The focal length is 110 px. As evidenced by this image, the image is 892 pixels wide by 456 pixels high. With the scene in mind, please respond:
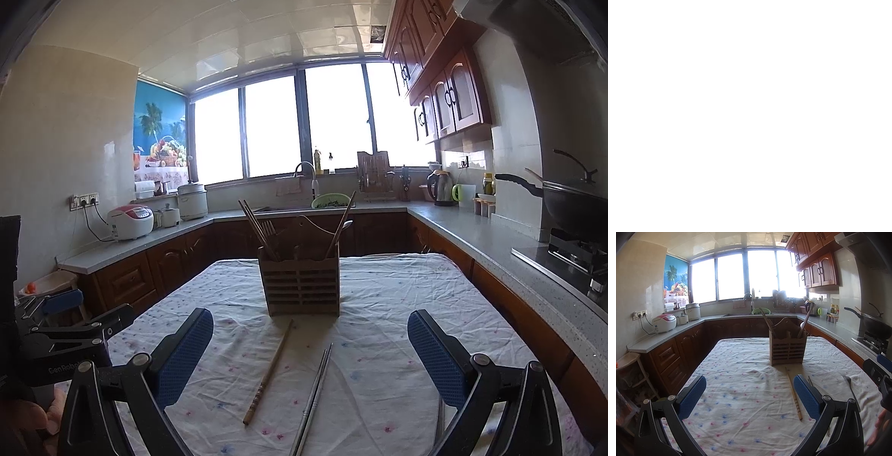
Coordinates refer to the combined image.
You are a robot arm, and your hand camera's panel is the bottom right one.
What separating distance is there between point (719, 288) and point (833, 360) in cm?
237.0

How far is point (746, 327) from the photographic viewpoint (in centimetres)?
156.4

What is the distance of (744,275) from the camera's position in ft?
6.23

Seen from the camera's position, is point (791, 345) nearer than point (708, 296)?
Yes

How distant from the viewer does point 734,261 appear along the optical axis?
1782 millimetres

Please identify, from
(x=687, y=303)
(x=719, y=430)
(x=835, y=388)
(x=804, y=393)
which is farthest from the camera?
(x=687, y=303)

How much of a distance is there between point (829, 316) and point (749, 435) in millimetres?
1455

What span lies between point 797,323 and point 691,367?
5.180 feet

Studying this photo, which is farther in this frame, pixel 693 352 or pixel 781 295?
pixel 781 295

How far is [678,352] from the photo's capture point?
0.98 metres

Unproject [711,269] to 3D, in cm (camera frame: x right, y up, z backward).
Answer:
(-85.6, 172.2, -186.3)

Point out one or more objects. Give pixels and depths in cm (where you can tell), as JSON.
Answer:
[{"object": "stove", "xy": [874, 343]}, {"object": "sink", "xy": [749, 314]}, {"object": "metal fork", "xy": [851, 389]}, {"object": "slatted wooden utensil holder", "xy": [787, 350], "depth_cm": 39.7}, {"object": "table", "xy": [736, 370], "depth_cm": 40.9}, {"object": "wooden chopstick", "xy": [793, 393]}]

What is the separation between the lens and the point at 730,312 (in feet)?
6.65

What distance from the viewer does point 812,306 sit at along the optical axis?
1.38m

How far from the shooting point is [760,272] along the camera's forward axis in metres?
1.86

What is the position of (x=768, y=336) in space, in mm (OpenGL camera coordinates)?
(295, 132, -1587)

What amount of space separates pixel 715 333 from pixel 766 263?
1804 millimetres

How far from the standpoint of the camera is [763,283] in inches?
76.30
